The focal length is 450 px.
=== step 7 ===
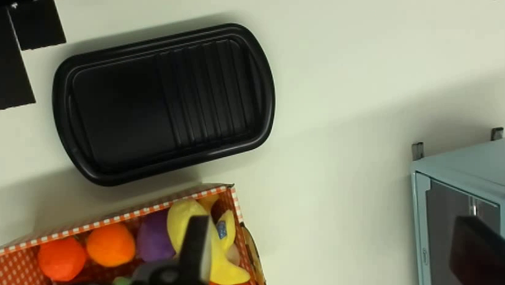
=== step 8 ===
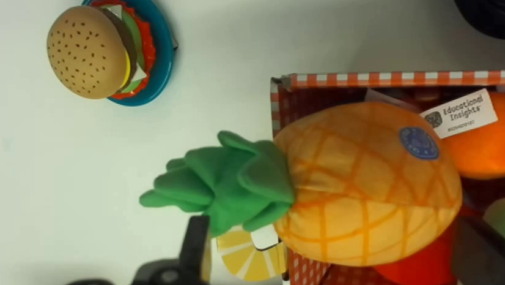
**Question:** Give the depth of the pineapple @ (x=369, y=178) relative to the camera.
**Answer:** Approximately 19.8 cm.

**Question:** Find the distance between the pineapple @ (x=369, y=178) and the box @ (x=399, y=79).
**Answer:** About 5.9 cm.

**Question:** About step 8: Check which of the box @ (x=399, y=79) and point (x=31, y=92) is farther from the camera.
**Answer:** The more distant is point (x=31, y=92).

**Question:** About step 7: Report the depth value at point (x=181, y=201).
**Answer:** 46.9 cm.

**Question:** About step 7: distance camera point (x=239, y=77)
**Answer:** 56.7 cm from the camera.

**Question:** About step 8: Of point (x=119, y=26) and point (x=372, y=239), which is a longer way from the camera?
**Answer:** Point (x=119, y=26) lies farther out.

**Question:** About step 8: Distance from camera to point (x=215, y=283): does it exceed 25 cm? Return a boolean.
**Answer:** true

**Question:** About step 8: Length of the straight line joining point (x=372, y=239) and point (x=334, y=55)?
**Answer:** Around 16.6 cm.

